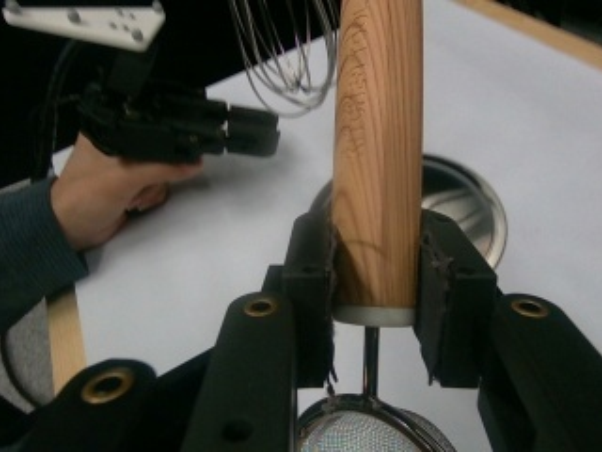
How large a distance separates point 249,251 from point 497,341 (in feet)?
0.871

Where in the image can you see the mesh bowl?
(360,426)

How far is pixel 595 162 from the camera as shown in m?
0.297

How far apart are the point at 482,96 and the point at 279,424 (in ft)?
1.285

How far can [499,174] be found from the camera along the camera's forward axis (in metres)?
0.311

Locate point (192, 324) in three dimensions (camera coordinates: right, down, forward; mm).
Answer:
(-75, 69, 293)

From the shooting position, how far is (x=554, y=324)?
0.212ft

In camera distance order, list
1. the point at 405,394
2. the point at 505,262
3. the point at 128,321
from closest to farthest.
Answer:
the point at 405,394 → the point at 505,262 → the point at 128,321

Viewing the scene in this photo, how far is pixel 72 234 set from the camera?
319mm

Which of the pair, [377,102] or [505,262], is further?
[505,262]

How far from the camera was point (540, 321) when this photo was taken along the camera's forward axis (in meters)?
0.066

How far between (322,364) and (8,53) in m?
1.358

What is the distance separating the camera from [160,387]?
2.48 inches

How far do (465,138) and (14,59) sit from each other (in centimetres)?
123.3

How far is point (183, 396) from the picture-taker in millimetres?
67

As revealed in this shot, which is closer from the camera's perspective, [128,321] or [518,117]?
[128,321]

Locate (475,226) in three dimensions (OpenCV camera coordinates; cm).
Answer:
(12.4, 0.1, 28.2)

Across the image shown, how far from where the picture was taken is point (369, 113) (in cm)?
9.8
